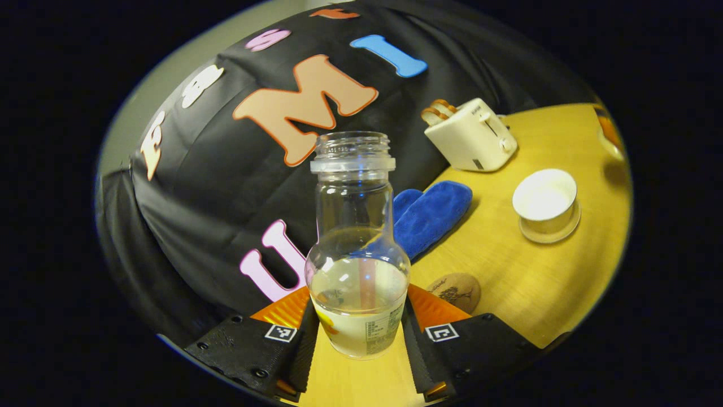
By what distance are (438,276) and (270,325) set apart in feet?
0.865

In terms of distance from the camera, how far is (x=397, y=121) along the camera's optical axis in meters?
0.548

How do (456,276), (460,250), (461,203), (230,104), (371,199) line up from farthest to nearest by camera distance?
1. (230,104)
2. (461,203)
3. (460,250)
4. (456,276)
5. (371,199)

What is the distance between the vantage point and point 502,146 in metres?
0.303

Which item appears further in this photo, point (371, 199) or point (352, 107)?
point (352, 107)

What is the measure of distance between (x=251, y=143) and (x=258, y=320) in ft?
2.021

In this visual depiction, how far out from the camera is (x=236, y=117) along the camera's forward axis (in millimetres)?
439

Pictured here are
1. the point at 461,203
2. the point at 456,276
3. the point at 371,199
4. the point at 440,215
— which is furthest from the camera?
the point at 440,215

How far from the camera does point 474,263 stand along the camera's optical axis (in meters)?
0.219

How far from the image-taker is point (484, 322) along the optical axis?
5.9 centimetres

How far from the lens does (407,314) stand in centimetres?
9.2

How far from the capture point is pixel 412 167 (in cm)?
59.8

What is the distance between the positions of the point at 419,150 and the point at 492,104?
492 millimetres

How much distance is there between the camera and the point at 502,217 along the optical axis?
239 millimetres

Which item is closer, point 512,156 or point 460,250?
point 460,250

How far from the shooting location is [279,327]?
0.219ft

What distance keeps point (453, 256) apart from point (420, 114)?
1.823 feet

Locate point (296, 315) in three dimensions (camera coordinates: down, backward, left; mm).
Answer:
(75, -86, 40)

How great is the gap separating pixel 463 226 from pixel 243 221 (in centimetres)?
70.5

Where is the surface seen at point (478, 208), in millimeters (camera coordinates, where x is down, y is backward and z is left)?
(4, -312, -237)

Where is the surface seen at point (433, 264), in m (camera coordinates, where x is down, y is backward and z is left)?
(0.117, -0.291, -0.129)

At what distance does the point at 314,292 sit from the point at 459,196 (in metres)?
0.331

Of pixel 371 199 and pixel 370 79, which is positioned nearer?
pixel 371 199
